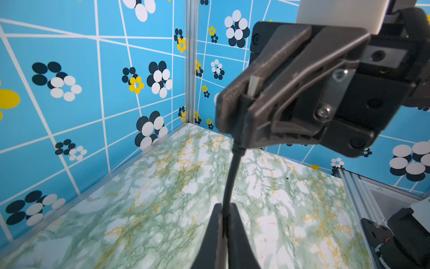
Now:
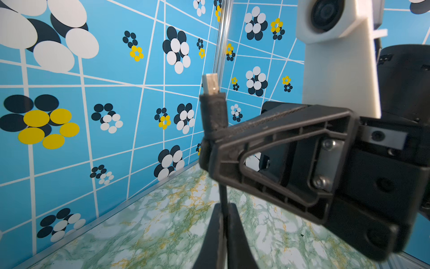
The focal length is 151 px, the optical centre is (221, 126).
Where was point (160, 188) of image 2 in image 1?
[144, 156]
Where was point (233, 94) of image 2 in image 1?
[212, 47]
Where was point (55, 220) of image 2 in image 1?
[25, 204]
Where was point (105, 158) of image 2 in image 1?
[69, 132]
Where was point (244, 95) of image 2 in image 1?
[224, 47]
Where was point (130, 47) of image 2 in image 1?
out of view
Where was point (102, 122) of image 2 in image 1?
[51, 87]
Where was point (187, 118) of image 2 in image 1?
[163, 80]
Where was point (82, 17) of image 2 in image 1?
out of view
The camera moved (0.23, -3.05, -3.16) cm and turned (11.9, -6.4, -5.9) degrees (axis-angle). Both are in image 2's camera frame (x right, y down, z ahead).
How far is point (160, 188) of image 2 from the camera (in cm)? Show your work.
In image 1: (144, 156)
Lens distortion: small
With the camera's turn undone = (144, 156) rotated by (-11.9, 6.4, 5.9) degrees = (156, 180)
Disparity in y = 180 - 188 = -8 px, too small to triangulate
Estimated depth ≈ 57.7 cm
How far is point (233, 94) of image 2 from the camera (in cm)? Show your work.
In image 1: (212, 47)
Lens distortion: small, but non-square pixels can throw off triangulation
Estimated depth ≈ 73.6 cm
